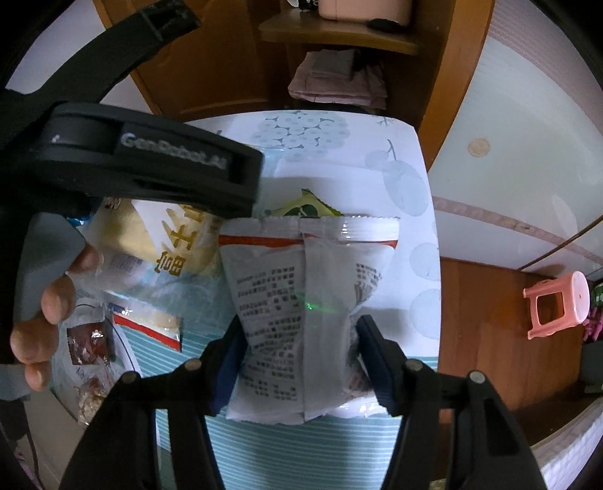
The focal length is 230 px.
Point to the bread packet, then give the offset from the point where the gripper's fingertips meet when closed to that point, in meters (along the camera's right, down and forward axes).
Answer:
(166, 241), offset (-0.078, -0.047, -0.015)

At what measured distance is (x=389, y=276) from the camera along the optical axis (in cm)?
13.8

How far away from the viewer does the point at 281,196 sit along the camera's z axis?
0.164 m

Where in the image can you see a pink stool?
(558,305)

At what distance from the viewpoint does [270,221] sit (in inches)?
4.35

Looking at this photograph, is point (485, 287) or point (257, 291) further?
point (485, 287)

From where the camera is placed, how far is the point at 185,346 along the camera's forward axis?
0.133 metres

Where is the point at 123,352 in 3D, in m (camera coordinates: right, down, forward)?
(-0.142, 0.074, 0.132)

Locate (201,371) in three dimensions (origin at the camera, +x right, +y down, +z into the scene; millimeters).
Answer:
(-37, 41, 72)

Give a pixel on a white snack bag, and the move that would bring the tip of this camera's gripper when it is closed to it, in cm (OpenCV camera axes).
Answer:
(302, 302), offset (-0.1, -1.9, -3.2)

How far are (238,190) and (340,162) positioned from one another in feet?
0.375

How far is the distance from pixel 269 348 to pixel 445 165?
1.589 feet

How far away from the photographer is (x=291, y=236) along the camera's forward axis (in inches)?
4.26

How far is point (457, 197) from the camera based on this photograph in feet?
1.528

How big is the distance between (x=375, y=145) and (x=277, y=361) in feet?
0.594

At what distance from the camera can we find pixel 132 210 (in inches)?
4.53

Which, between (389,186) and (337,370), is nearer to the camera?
(337,370)

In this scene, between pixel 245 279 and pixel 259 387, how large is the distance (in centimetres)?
5.1

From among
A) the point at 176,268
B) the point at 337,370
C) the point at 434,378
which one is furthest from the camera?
the point at 176,268

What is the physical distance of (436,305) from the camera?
129 mm
